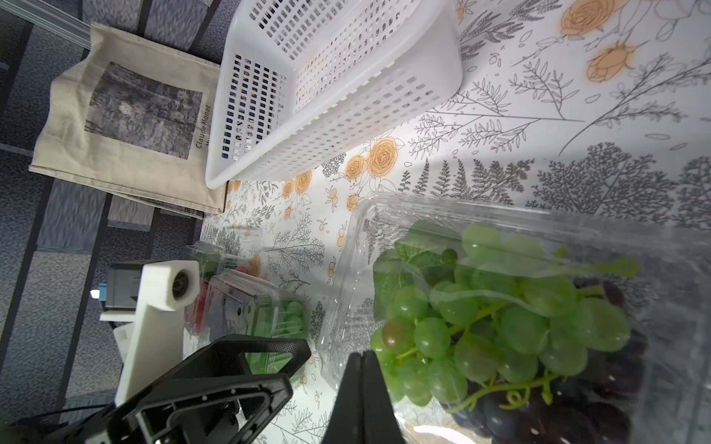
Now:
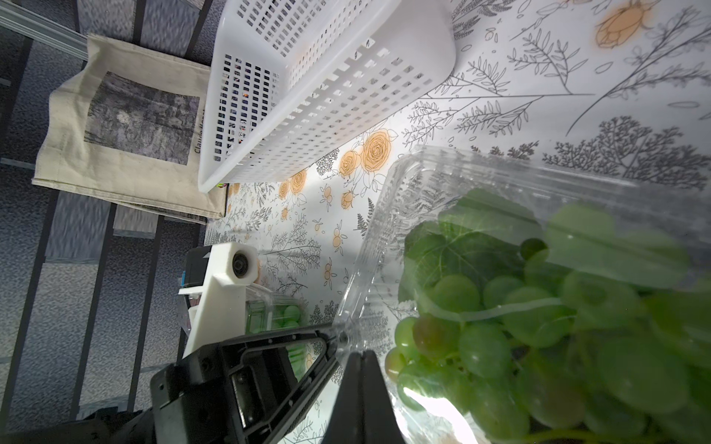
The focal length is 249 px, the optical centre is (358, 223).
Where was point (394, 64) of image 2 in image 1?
[408, 82]
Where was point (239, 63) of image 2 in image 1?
[249, 63]
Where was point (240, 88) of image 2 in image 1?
[249, 88]
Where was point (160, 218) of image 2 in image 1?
[156, 210]
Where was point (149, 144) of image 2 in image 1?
[150, 136]
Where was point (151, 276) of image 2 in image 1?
hidden
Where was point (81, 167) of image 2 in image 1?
[80, 156]
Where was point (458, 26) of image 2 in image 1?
[465, 48]
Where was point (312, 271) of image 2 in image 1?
[315, 269]
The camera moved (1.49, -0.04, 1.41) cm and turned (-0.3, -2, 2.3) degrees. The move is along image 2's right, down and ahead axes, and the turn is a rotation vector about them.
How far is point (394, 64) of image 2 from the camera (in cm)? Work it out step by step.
In image 1: (408, 82)
Lens distortion: small, but non-square pixels can throw off triangulation
Depth ≈ 16.1 cm
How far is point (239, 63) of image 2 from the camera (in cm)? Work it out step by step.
In image 1: (249, 63)
Lens distortion: small, but non-square pixels can throw off triangulation
Depth ≈ 37.9 cm
